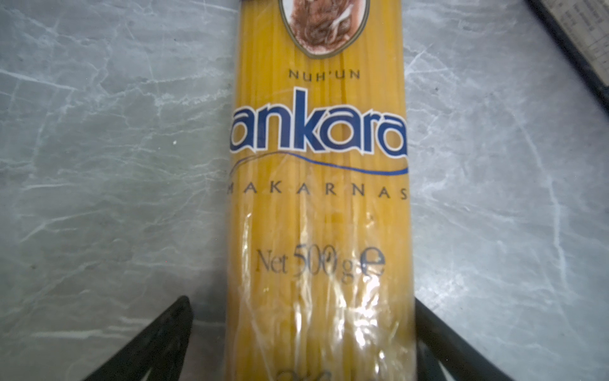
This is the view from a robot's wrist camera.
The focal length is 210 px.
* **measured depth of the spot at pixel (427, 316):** 8.0 cm
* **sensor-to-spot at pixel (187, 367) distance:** 9.5 cm
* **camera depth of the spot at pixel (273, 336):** 6.8 cm
